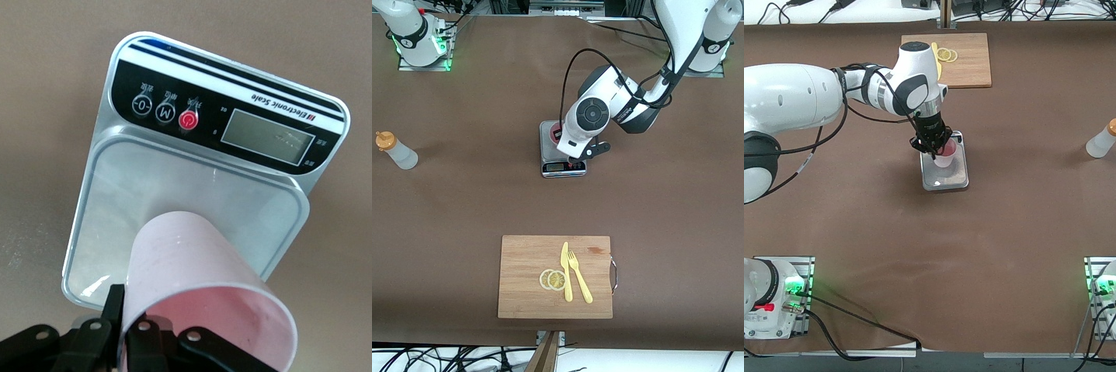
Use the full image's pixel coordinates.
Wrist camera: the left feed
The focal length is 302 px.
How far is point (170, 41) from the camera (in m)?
0.17
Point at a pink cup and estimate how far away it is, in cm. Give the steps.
Location: (194, 260)
Edge pixels: (126, 292), (271, 292)
Size in pixels = 271 − 126 = 145 px
Actual size ≈ 7.0 cm
Distance = focal length × actual size ÷ size in pixels = 302 × 7.0 ÷ 145 = 14.6 cm
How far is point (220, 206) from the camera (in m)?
0.20
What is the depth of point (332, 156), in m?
0.19
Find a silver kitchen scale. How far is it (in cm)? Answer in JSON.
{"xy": [151, 182], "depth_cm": 19.2}
